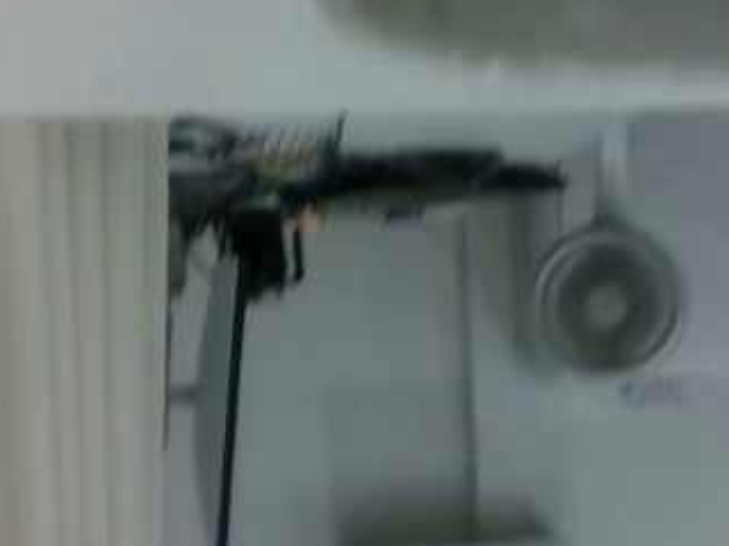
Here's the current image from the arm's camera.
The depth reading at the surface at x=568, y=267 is 7 feet.
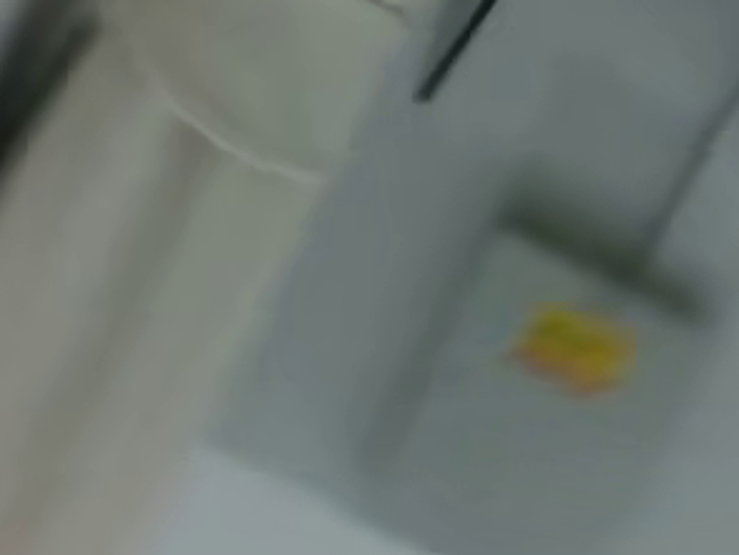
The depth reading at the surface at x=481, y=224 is 9 feet.
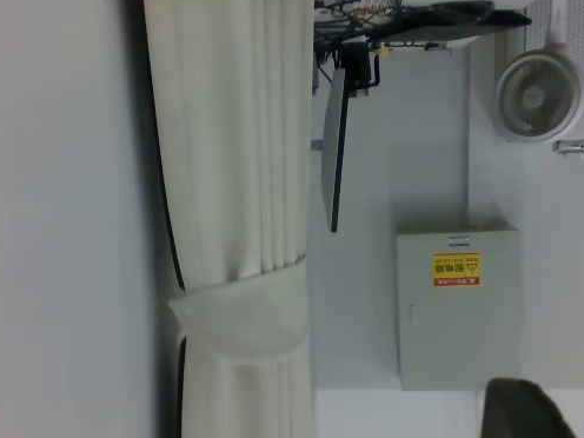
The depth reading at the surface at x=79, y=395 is 2 feet.
